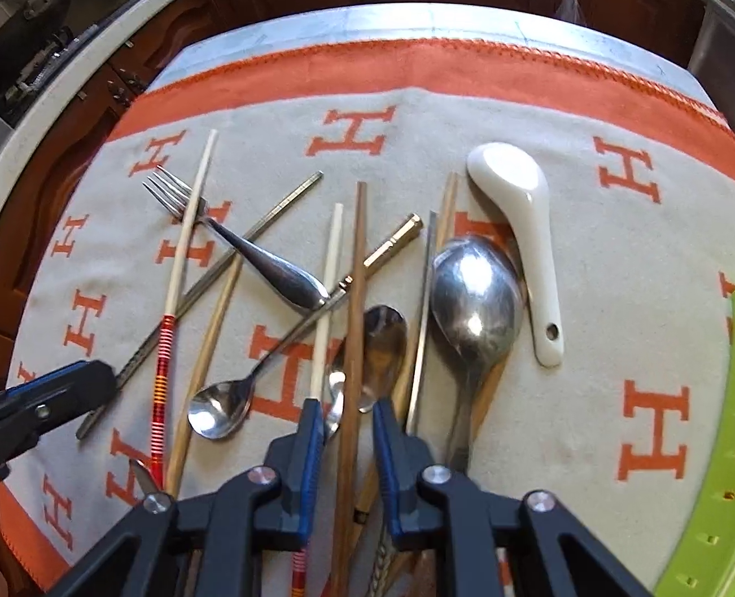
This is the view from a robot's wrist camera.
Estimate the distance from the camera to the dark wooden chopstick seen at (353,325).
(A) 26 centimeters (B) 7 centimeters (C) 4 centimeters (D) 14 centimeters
D
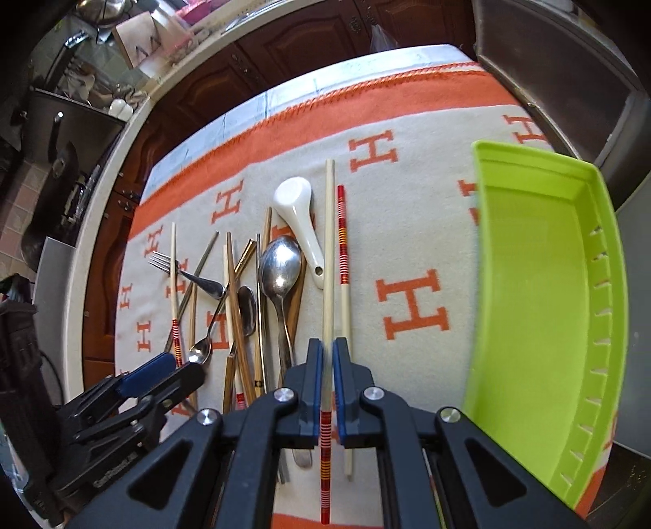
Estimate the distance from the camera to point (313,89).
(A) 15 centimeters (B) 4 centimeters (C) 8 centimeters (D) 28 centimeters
D
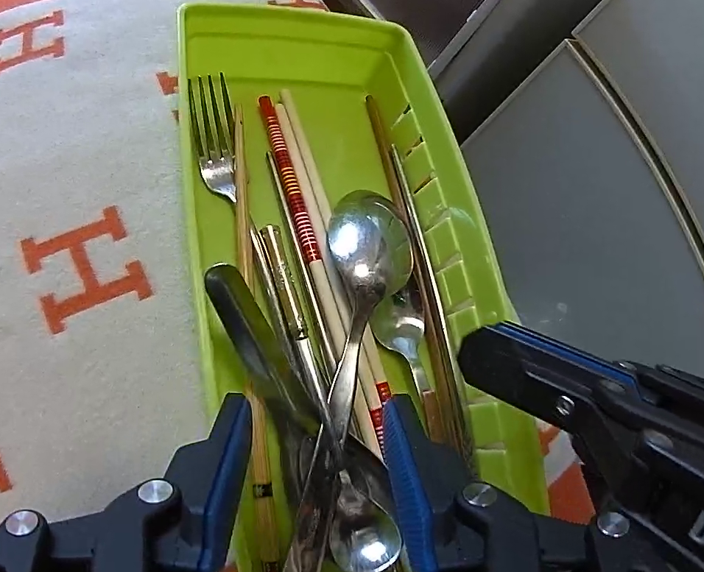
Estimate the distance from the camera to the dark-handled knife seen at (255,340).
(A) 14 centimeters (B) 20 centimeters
A
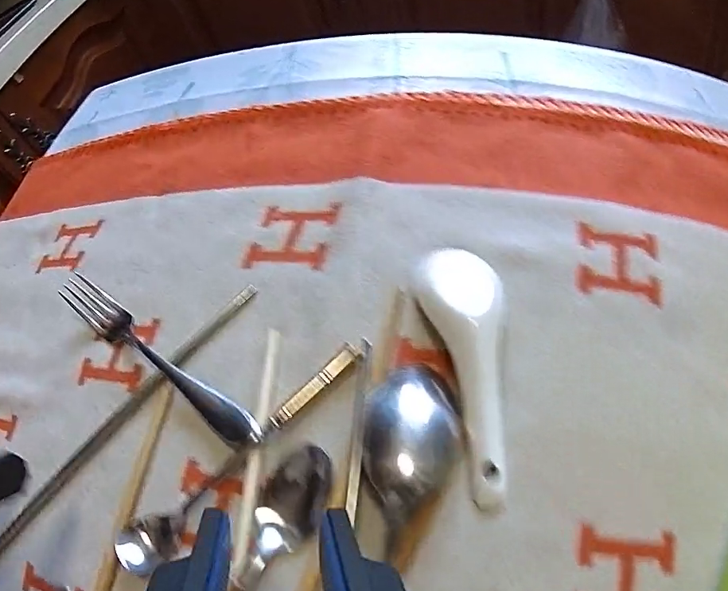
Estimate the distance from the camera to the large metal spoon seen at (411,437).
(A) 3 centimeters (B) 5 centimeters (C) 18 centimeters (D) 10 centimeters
C
